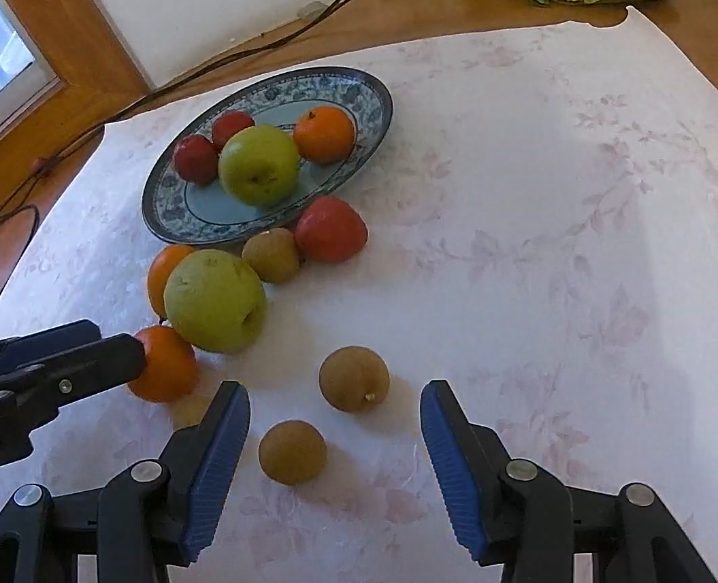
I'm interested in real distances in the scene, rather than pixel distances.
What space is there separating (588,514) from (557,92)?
0.248 meters

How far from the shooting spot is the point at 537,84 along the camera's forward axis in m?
0.236

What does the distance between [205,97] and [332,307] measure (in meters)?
0.323

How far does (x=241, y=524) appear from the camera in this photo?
0.140m

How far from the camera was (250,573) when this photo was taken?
0.128 m

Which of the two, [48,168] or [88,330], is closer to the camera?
[88,330]

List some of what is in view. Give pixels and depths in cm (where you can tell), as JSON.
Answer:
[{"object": "blue patterned plate", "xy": [170, 218], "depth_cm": 24.4}, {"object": "black cable", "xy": [220, 60]}]

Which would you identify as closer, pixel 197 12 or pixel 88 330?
pixel 88 330

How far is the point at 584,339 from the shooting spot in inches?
5.67

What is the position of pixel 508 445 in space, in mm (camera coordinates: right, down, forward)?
(53, 54, 133)

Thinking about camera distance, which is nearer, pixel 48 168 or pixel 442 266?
pixel 442 266

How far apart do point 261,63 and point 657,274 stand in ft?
1.378

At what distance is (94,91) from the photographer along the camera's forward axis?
1.398 ft

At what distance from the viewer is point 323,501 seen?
140 mm

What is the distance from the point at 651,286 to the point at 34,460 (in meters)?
0.335

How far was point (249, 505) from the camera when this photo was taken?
5.68 inches

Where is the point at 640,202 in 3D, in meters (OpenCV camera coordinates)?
(0.136, -0.042, 0.165)

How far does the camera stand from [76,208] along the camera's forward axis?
0.327m
